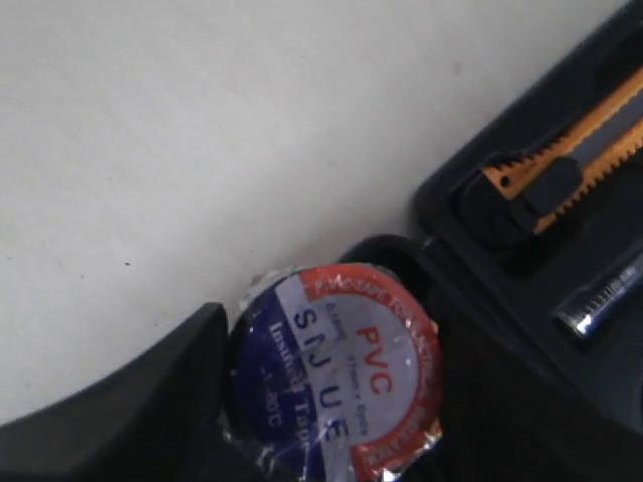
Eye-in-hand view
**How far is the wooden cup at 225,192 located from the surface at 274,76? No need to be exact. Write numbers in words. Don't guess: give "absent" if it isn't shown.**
absent

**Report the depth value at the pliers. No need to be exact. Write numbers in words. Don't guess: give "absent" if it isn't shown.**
absent

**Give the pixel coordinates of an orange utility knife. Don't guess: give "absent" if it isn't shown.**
563,166

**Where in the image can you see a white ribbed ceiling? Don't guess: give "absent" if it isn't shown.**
absent

